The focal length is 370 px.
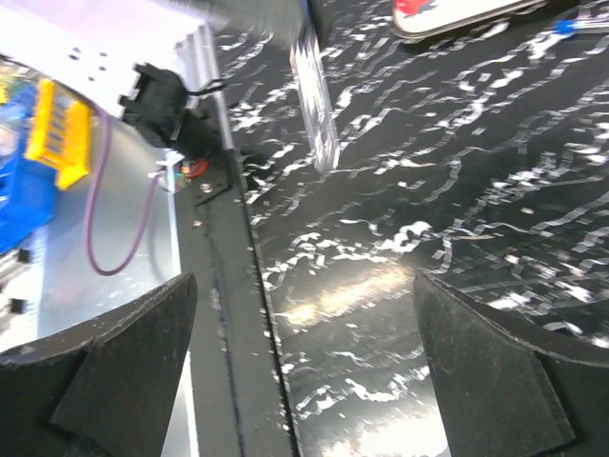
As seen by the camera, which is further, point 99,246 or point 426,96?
point 99,246

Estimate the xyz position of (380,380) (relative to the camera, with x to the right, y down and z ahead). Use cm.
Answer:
(6.9, 14.2, 35.6)

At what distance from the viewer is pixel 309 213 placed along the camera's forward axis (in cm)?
46.0

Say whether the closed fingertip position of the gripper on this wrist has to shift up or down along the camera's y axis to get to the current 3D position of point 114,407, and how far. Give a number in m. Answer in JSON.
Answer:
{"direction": "down", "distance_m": 0.021}

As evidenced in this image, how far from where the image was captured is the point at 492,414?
0.085m

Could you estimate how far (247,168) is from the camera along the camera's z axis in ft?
1.764

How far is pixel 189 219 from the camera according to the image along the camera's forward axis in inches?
21.77

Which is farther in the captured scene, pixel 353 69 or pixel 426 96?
pixel 353 69

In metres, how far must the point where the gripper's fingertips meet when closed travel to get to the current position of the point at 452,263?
0.256

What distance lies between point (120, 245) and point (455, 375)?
619mm

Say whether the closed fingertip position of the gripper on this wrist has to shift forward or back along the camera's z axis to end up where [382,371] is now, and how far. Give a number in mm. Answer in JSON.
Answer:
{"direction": "forward", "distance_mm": 209}

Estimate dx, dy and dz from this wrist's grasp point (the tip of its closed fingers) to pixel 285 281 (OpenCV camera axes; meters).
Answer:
(-0.025, 0.038, 0.295)

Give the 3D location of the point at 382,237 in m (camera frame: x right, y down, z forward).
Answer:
(0.080, 0.005, 0.405)

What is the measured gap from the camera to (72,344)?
0.079 m

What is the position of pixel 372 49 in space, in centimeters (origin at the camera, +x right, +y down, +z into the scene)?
(8.7, -24.7, 50.2)

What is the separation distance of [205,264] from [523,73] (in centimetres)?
44.2

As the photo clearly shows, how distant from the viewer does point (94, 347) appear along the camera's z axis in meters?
0.079

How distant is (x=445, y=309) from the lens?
0.374 ft

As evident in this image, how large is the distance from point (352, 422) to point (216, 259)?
266 mm

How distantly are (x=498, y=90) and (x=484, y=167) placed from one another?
0.301 feet

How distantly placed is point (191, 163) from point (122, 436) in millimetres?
530

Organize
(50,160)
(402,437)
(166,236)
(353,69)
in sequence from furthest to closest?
(50,160)
(166,236)
(353,69)
(402,437)

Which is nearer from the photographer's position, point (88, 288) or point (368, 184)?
point (368, 184)

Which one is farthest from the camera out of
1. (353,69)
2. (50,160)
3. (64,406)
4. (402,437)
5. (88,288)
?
(50,160)

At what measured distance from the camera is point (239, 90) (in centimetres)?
60.8

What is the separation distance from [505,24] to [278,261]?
0.381 m

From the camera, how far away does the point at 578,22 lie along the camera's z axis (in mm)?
381
